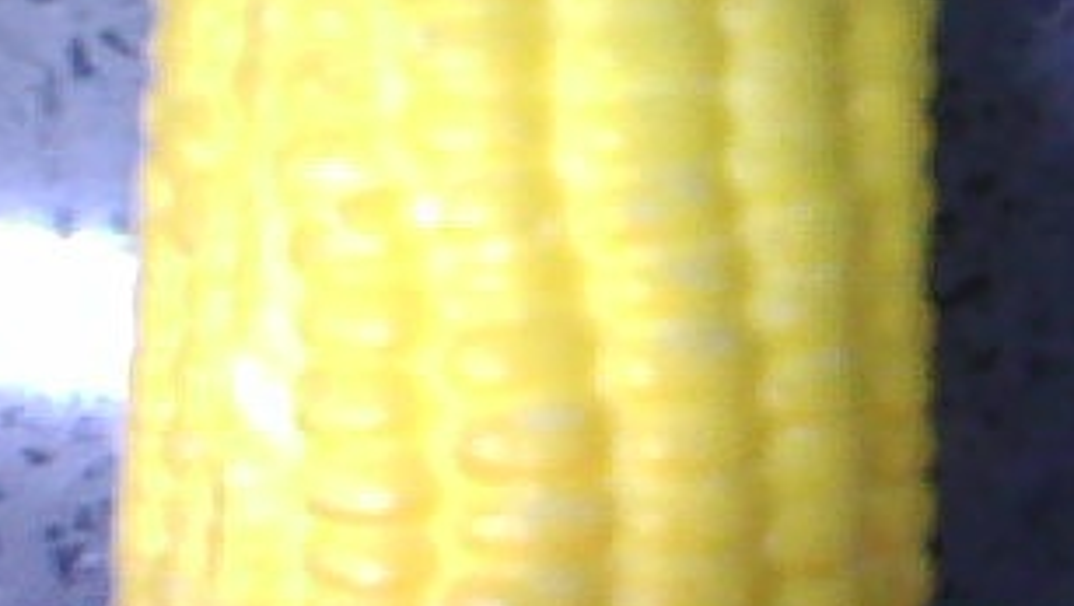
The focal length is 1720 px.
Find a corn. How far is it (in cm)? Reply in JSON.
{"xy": [523, 576], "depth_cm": 8.0}
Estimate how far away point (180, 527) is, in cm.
8.7
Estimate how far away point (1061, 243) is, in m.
0.12
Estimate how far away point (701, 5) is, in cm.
8.2
